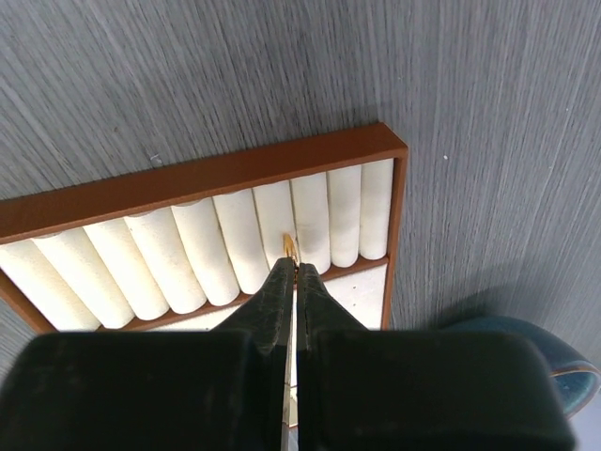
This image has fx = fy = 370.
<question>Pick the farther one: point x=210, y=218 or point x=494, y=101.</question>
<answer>Point x=494, y=101 sits farther back.</answer>
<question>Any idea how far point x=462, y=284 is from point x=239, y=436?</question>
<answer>roughly 23.9 cm</answer>
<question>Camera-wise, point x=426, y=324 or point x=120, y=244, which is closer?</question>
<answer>Point x=120, y=244 sits closer.</answer>
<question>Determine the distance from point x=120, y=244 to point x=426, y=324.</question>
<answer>Just about 21.8 cm.</answer>
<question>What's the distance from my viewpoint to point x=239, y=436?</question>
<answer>Depth: 4.0 cm.</answer>
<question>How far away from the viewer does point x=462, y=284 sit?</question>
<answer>About 24.8 cm.</answer>
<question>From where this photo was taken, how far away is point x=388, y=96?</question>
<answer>About 14.7 cm.</answer>
